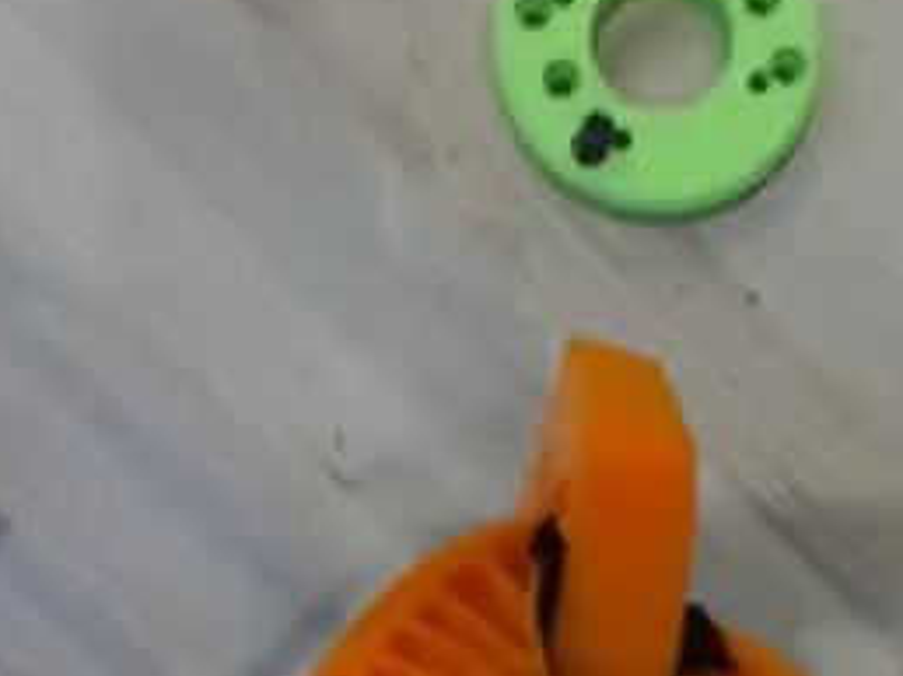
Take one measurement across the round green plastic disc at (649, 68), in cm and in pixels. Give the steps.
True span: about 8.5 cm
Edges: (495, 68), (820, 68)
Span in pixels = 820 - 495 = 325 px
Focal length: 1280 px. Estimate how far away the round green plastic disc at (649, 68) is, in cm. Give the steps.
Distance from the camera = focal length * true span / span in pixels = 1280 * 8.5 / 325 = 33.5 cm
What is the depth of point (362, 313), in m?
0.354
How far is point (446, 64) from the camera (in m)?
0.351
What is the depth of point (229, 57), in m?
0.347
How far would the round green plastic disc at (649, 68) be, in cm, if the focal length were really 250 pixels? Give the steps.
Distance from the camera = focal length * true span / span in pixels = 250 * 8.5 / 325 = 6.5 cm
